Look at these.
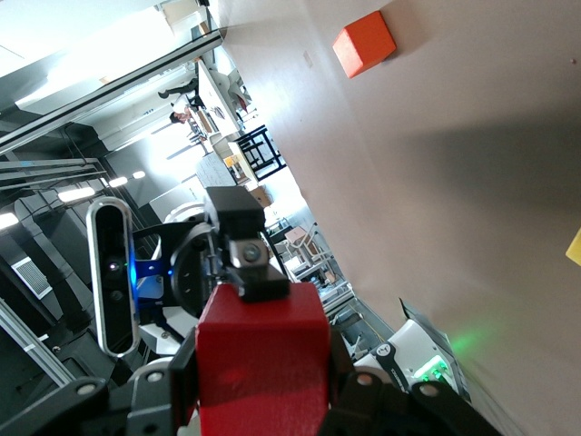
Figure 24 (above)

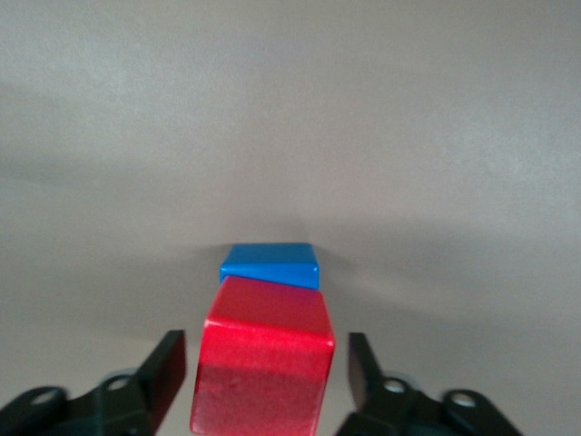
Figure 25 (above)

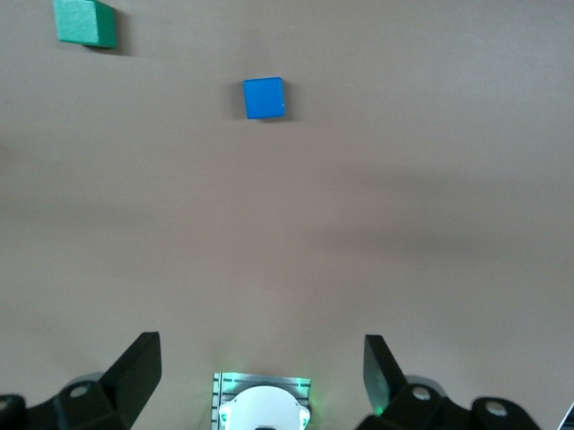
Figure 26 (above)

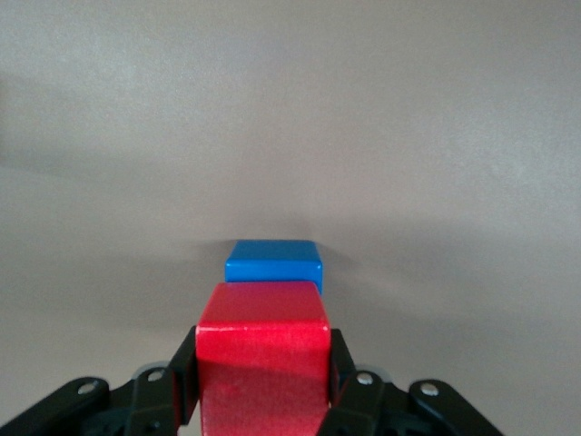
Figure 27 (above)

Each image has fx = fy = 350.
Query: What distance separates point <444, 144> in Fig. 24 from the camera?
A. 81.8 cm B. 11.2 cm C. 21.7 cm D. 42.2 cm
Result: D.
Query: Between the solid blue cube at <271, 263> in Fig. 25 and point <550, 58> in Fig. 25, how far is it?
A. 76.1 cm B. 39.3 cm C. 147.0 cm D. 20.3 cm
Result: D.
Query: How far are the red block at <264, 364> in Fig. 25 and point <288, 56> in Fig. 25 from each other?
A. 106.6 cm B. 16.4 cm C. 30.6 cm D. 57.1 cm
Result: B.
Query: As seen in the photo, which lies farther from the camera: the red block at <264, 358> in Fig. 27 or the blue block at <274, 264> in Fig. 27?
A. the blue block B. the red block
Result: A.
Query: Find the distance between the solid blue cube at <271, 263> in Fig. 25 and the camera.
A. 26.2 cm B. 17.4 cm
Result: B.
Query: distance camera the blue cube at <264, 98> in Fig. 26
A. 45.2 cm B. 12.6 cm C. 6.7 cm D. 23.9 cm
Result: A.
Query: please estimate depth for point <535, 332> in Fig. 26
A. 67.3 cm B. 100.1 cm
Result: A.
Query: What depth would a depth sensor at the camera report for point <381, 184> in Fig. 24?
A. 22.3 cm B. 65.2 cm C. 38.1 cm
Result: B.
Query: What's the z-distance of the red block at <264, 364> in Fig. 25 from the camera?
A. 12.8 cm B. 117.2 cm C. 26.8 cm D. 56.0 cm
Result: A.
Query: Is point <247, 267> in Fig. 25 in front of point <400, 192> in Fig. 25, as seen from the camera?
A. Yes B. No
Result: A.
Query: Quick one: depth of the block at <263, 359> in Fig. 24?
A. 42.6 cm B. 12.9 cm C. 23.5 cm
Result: B.
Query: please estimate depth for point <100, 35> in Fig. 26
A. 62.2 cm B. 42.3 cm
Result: B.
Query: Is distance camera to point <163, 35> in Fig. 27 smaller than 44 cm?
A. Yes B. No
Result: A.
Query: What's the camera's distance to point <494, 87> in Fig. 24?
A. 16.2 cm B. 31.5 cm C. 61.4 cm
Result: B.
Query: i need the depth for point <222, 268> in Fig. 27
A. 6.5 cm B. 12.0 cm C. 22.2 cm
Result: C.
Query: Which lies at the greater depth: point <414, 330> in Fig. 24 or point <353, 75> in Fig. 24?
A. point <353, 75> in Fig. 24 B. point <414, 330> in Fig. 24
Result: B.
